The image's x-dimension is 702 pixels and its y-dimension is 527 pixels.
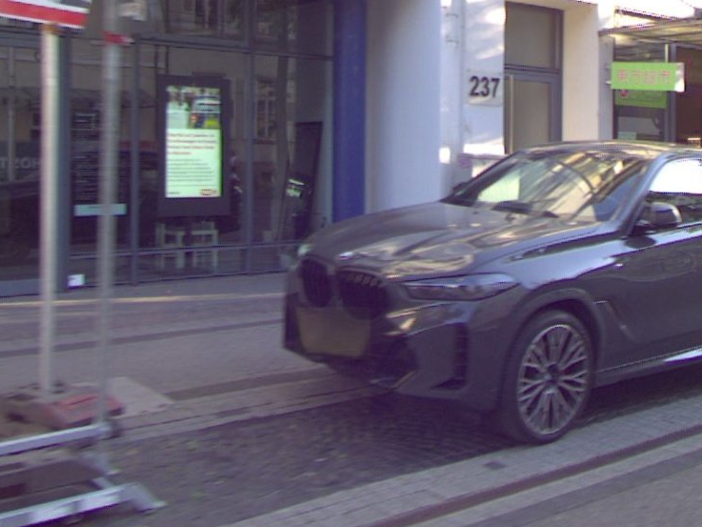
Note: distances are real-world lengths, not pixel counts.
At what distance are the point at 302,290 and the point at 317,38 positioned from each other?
23.0 feet

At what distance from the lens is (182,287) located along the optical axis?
32.9 feet

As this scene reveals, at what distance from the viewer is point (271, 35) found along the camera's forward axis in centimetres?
1338

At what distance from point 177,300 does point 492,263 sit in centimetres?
480

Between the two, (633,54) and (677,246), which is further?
(633,54)

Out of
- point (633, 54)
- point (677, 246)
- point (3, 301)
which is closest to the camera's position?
point (677, 246)

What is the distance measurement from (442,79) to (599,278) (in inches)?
232

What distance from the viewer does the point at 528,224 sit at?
18.4 ft

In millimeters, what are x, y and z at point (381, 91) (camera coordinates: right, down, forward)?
(396, -2086, 11821)

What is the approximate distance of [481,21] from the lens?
1107cm

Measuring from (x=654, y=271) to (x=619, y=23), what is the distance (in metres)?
7.18

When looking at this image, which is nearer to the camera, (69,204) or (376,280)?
(376,280)

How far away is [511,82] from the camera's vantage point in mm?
13800

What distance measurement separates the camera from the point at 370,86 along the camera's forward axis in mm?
12009

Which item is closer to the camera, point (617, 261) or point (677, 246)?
point (617, 261)

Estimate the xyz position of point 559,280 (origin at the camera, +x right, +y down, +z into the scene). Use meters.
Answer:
(1.17, 0.09, 5.26)

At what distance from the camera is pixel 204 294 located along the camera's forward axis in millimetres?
9694

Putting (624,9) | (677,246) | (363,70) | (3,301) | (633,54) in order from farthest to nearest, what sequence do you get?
(633,54) > (624,9) > (363,70) > (3,301) > (677,246)

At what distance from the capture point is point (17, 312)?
28.4ft

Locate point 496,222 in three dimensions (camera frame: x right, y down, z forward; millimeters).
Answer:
(882, -240, 5652)

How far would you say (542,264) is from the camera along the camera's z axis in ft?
17.3

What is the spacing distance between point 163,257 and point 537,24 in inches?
234

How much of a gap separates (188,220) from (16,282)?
1.90m
